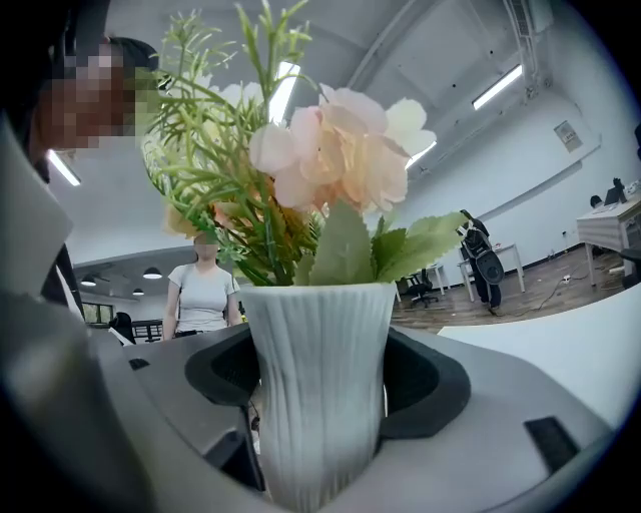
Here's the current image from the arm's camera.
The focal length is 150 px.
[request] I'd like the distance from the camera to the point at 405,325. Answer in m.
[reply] 2.37 metres
